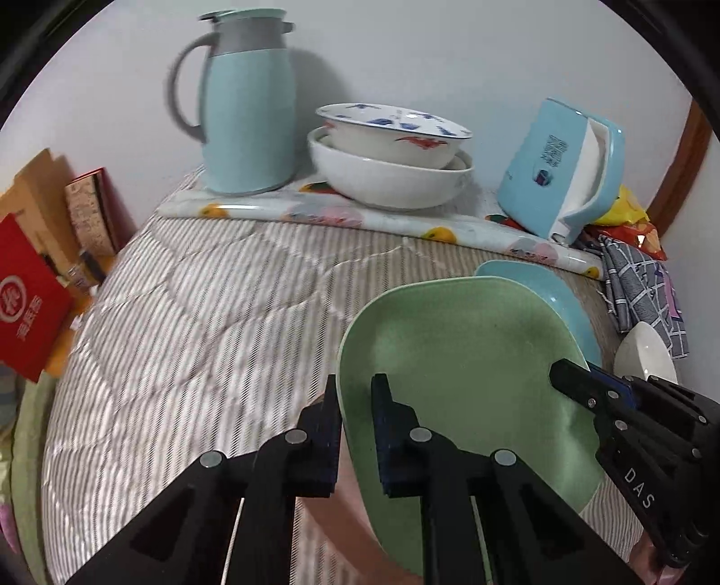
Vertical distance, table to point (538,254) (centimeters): 1.9
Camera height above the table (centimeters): 18.5
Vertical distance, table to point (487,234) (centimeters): 2.3
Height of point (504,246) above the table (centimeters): 1.8
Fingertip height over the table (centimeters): 5.8
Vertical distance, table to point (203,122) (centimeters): 10.5
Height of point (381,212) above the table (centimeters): 2.1
